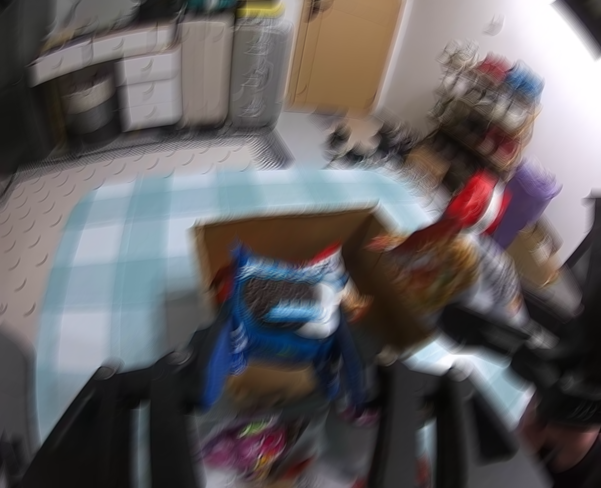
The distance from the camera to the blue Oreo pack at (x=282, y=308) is 10.3 centimetres.
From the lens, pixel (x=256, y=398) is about 13.0 centimetres away.
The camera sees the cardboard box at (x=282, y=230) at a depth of 25.1 centimetres.
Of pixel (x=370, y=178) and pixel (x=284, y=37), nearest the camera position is pixel (x=370, y=178).
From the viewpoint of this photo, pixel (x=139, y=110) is 116.7 centimetres away.
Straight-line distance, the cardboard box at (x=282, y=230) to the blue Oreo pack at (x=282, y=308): 15.3 centimetres.
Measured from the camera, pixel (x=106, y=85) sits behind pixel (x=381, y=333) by 70.6 centimetres.
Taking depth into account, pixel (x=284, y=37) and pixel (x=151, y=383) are 163.4 centimetres apart.
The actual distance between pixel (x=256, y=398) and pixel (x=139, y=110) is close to 166.6 centimetres.
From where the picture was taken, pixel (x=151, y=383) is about 5.9 centimetres away.
